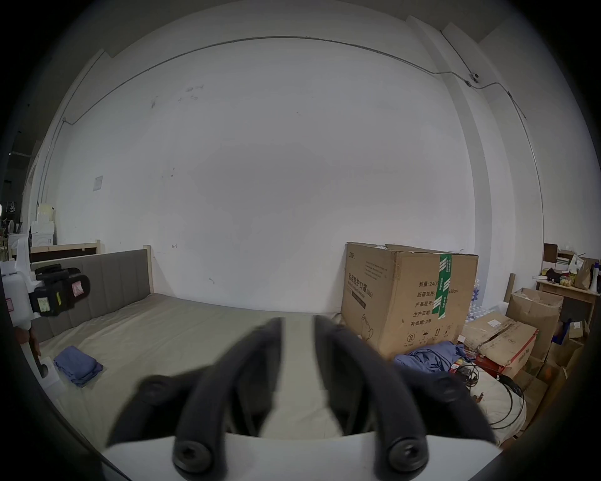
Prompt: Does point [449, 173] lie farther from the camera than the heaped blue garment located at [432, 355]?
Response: yes

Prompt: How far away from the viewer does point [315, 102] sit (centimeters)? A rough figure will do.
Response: ~112 cm

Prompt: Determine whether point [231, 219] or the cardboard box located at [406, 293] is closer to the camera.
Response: the cardboard box located at [406, 293]

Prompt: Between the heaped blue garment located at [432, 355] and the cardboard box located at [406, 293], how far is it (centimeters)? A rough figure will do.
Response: ~31 cm

